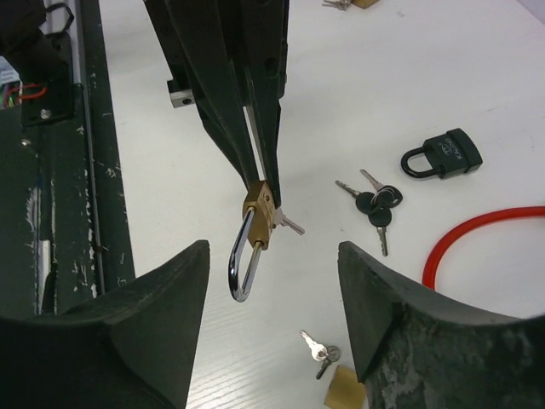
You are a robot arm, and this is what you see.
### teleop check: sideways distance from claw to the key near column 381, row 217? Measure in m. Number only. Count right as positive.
0.121

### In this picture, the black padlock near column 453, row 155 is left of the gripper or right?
right

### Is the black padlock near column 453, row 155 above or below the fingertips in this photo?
above

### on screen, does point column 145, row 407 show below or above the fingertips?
below

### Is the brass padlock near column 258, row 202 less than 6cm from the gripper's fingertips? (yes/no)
yes

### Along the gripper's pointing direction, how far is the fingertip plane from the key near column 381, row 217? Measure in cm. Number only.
15.6

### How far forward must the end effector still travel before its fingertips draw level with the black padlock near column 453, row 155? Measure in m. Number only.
0.223

